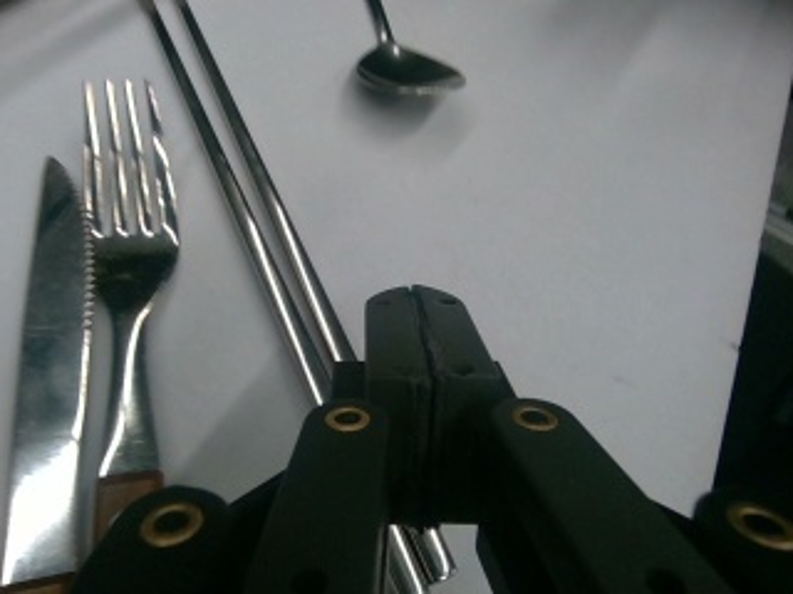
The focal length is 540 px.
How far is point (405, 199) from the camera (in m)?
0.17
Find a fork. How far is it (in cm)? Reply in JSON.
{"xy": [130, 191], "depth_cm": 15.5}
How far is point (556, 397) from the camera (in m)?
0.15
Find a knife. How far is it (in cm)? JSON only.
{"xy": [43, 540], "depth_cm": 10.6}
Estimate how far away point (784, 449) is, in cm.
25.5
